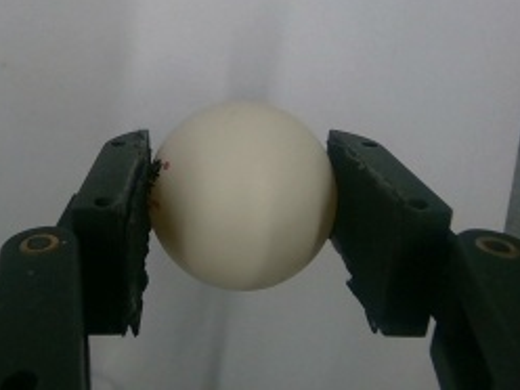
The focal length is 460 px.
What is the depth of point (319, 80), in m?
0.150
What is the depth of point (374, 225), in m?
0.075
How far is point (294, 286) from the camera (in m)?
0.160
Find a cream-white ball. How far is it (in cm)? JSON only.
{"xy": [242, 196], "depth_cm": 7.4}
